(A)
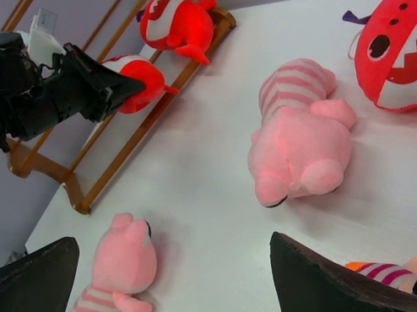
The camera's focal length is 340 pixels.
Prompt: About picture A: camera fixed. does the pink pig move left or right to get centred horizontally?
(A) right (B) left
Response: B

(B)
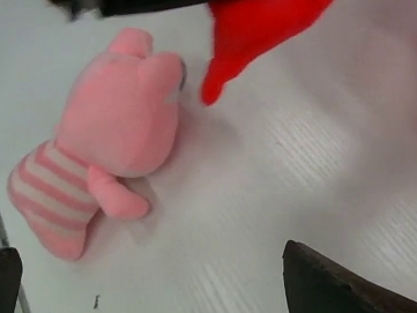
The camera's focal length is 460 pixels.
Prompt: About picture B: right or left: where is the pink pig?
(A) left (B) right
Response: A

